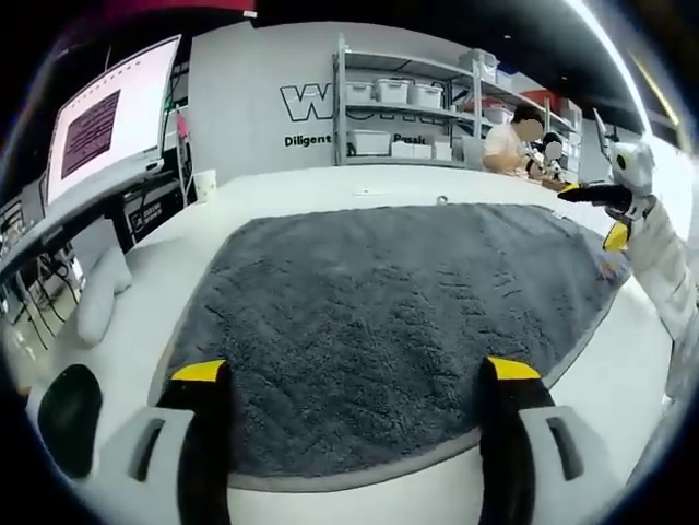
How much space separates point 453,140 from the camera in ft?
8.243

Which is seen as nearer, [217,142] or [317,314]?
[317,314]

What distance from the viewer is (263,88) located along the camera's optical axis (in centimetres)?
193.4

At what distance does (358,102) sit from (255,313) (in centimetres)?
224.1

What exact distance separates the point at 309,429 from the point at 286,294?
0.105 metres

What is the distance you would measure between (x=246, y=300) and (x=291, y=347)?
0.203ft

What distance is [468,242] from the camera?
9.77 inches

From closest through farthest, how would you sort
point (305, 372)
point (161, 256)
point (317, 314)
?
point (305, 372), point (317, 314), point (161, 256)

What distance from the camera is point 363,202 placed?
40.7cm

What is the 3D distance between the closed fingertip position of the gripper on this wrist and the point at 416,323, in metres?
0.048

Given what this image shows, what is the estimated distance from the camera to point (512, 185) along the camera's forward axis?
0.768m

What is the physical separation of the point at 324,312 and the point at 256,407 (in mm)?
79

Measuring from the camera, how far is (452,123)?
8.271ft

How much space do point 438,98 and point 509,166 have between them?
1.271 metres

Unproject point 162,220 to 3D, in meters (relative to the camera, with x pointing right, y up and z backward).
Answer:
(-1.908, 0.409, -1.690)

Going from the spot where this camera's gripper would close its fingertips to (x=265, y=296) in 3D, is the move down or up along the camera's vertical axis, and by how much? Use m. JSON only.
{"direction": "up", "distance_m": 0.023}

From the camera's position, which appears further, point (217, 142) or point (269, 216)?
point (217, 142)

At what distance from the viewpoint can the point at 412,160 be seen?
7.407 feet

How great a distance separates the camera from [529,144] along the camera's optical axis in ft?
3.695

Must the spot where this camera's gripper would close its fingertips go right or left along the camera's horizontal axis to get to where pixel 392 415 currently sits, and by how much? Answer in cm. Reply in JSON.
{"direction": "right", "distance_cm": 2.1}

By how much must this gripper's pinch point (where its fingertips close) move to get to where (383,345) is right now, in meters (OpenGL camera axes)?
(0.020, 0.002, -0.003)

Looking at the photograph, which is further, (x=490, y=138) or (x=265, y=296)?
(x=490, y=138)

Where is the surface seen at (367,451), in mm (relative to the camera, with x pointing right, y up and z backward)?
(6, -80, -73)

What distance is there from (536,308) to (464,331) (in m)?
0.078

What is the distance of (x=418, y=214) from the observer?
1.089 feet

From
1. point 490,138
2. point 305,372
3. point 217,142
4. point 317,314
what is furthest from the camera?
point 217,142

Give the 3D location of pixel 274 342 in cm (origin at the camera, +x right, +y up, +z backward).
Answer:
(-4.7, -4.9, -12.8)
